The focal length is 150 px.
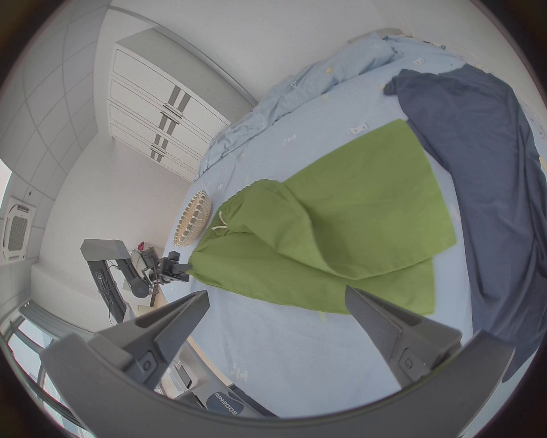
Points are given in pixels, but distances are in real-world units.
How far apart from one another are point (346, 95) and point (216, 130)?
1.364 m

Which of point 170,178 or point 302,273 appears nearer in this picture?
point 302,273

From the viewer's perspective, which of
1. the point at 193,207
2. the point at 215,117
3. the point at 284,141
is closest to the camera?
the point at 284,141

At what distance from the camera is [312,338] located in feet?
0.572

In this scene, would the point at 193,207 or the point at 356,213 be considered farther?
the point at 193,207

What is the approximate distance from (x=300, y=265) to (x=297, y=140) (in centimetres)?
36.5

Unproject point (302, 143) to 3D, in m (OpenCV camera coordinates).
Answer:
(0.083, -0.218, 0.389)

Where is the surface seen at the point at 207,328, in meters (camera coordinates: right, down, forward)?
(-0.178, 0.297, 0.325)

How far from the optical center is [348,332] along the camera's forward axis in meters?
0.150

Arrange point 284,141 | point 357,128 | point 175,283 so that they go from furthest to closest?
point 175,283 → point 284,141 → point 357,128

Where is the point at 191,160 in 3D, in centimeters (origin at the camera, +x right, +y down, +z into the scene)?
(-113.1, -80.4, 179.7)

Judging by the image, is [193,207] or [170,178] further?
[170,178]

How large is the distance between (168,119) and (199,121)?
1.296ft

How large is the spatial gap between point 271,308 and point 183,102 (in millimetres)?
1674

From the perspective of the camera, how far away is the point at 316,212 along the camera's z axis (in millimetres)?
229

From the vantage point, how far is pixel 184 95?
3.078 ft

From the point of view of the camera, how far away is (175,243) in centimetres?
56.8

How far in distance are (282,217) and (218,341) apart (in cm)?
33.3

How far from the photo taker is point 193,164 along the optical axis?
6.148ft

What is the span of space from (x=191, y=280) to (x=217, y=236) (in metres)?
0.265

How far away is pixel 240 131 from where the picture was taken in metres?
0.745

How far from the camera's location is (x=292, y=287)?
201 millimetres

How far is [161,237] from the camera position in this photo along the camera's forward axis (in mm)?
2652
